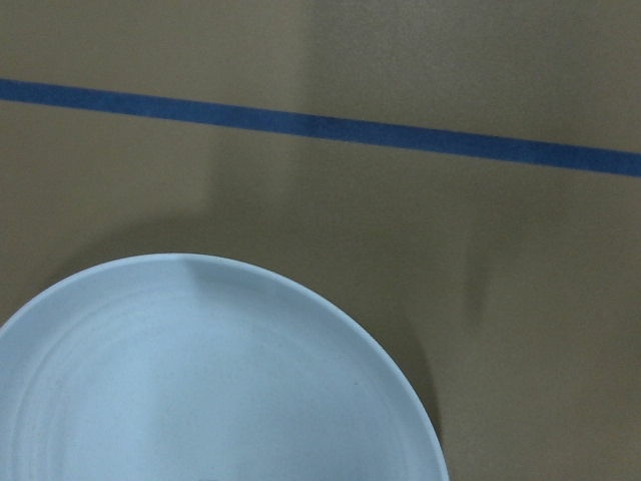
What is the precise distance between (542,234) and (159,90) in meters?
0.185

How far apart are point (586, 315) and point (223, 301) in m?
0.161

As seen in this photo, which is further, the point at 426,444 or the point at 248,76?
the point at 248,76

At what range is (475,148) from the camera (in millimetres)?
204

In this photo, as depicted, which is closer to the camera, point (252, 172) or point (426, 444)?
point (426, 444)

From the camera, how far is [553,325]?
0.679 ft

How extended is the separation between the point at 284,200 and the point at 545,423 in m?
0.157

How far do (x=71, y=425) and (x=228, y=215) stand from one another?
124mm

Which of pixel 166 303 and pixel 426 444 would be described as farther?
pixel 166 303

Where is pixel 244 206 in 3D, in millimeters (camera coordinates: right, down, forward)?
(-36, -15, 216)

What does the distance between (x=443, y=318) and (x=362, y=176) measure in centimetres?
7.4

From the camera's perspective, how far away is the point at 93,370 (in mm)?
217

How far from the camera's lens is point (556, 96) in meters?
0.199

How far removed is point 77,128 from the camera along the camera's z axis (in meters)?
0.219

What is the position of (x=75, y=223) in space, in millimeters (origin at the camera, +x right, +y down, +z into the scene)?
(-119, -7, 224)

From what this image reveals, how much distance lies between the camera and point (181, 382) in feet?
0.716

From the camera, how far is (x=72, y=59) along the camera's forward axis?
0.217 metres

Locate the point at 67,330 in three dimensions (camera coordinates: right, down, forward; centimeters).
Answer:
(-11.4, 4.1, 20.8)

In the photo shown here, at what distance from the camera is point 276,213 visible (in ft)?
0.705

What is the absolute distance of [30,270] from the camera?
0.228m

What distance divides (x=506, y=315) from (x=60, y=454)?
0.715 feet
